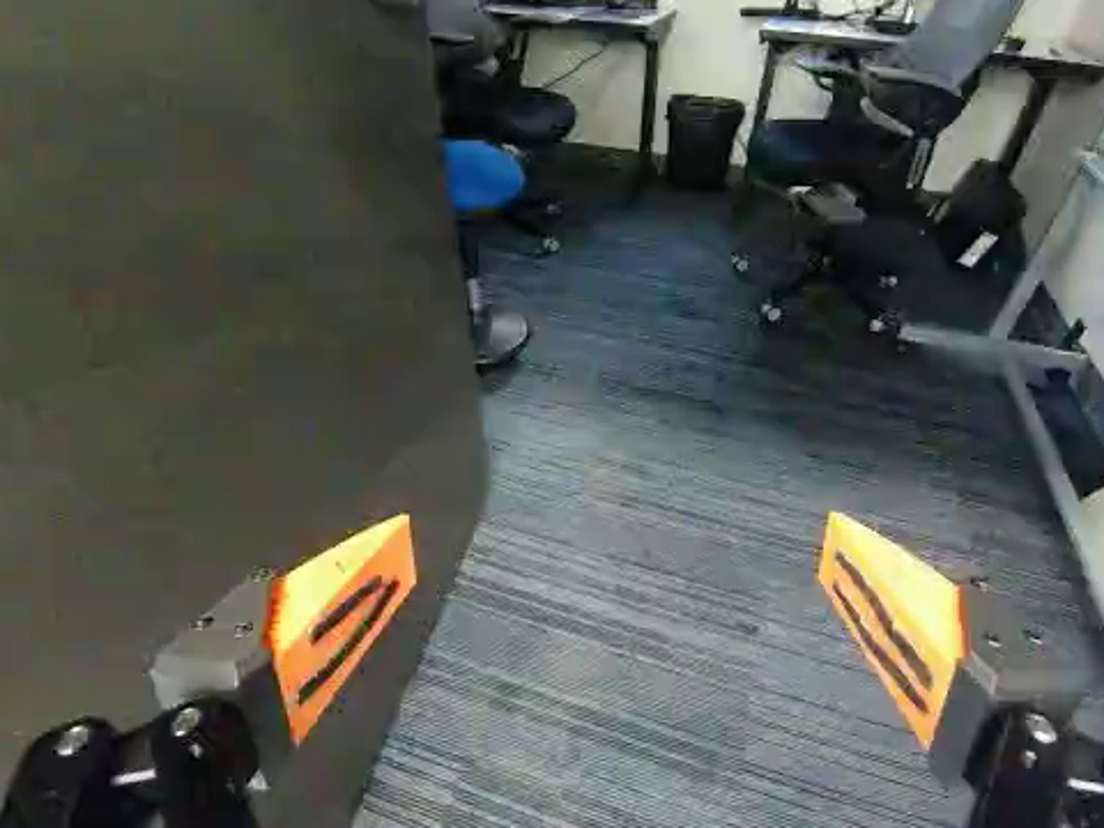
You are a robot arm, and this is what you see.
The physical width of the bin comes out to 1 foot.
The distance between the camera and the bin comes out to 9 feet.
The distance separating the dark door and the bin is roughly 9 feet.
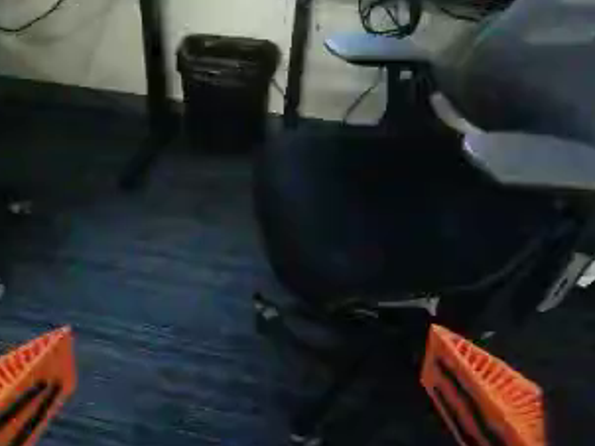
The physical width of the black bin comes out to 1 foot.
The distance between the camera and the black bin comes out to 6 feet.
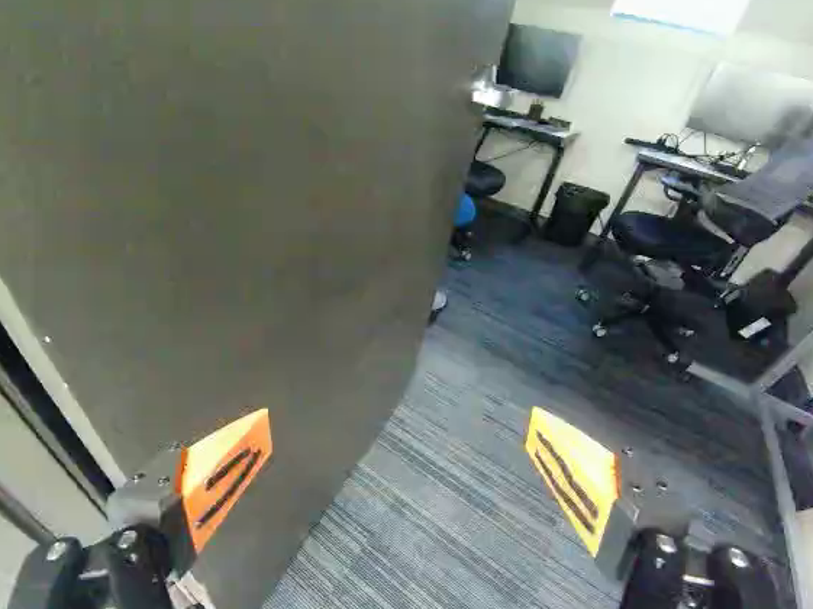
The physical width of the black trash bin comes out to 1 foot.
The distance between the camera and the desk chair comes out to 5 feet.
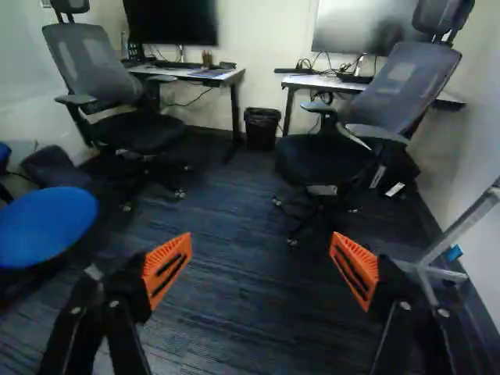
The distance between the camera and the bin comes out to 6 feet.
